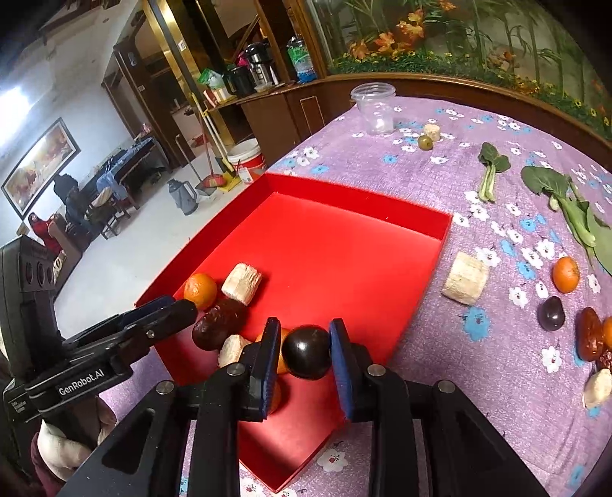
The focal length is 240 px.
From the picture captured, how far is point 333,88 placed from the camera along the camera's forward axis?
3.470ft

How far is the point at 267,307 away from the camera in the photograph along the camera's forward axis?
0.659 ft

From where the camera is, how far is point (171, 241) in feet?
5.86

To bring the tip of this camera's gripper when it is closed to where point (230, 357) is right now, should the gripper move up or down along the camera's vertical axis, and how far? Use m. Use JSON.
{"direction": "down", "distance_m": 0.033}

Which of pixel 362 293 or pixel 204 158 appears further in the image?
pixel 204 158

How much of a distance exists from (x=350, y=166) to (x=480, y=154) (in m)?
0.21

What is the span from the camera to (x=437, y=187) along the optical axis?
0.23 metres

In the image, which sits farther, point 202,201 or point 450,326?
point 202,201

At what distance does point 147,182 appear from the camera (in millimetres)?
3143

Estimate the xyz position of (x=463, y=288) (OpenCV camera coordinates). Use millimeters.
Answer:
(114, 17, 138)

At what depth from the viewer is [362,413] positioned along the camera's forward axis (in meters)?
0.06

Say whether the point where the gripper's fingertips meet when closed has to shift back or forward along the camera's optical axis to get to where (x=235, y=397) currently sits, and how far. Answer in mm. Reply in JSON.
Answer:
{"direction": "back", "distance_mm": 63}

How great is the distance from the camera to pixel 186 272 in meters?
0.25

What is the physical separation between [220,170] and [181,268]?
2.19 meters

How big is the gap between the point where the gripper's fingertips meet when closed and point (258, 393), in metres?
0.06

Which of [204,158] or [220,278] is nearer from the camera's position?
[220,278]

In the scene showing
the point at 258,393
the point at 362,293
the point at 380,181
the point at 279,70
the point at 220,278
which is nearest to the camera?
the point at 258,393

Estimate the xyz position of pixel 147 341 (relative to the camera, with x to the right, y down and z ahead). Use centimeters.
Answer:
(-9.4, 4.7, 11.4)

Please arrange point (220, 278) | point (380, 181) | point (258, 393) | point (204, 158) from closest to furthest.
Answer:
1. point (258, 393)
2. point (220, 278)
3. point (380, 181)
4. point (204, 158)

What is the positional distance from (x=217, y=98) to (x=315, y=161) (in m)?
1.71

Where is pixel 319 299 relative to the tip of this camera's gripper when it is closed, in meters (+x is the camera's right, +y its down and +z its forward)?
(0.013, -0.007, 0.063)

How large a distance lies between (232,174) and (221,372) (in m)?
2.17

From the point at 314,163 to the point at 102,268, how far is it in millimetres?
3005

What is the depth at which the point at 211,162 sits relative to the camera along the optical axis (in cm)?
206.9

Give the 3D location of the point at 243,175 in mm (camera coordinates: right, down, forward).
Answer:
(-489, -729, 1796)

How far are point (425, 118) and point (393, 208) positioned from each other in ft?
1.09

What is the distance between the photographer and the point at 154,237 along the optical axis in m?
1.97
